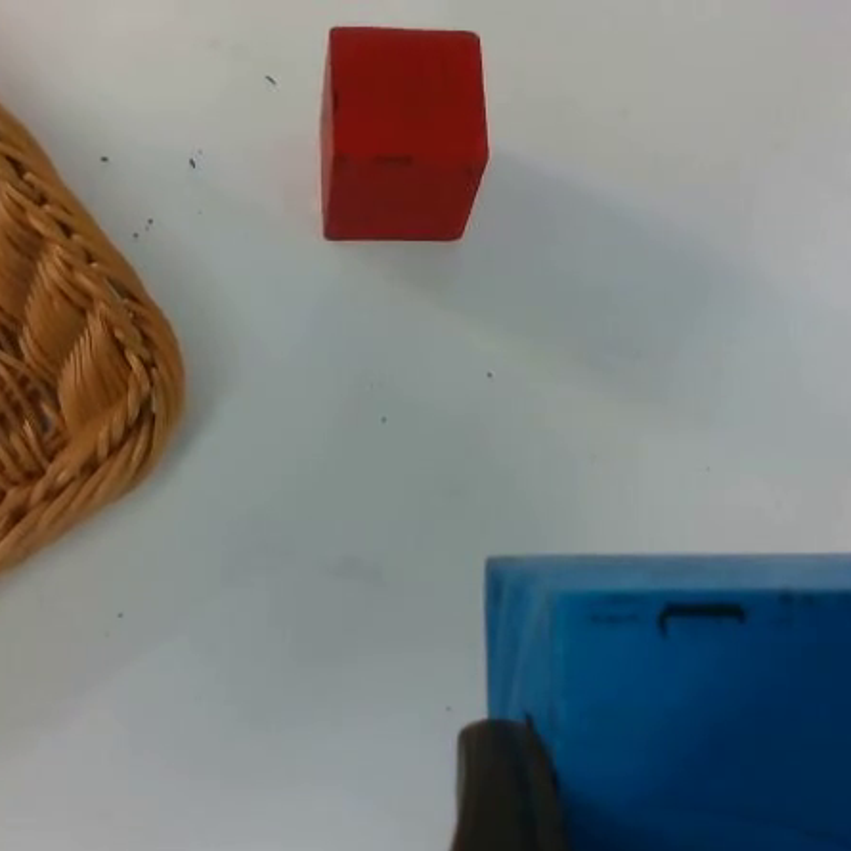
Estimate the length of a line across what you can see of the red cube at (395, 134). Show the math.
Physical span ≈ 5.2 cm
Endpoints: (322, 133), (486, 136)
Apparent span = √((486 − 322)² + (136 − 133)²) = 164 px
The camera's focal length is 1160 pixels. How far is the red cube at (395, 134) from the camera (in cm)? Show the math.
Distance = focal length × physical span / apparent span = 1160 × 5.2 / 164 = 36.8 cm
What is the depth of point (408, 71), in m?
0.370
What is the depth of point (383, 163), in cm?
36.2
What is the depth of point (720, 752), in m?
0.104
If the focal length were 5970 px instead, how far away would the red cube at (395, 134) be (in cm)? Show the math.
Distance = focal length × physical span / apparent span = 5970 × 5.2 / 164 = 189.3 cm
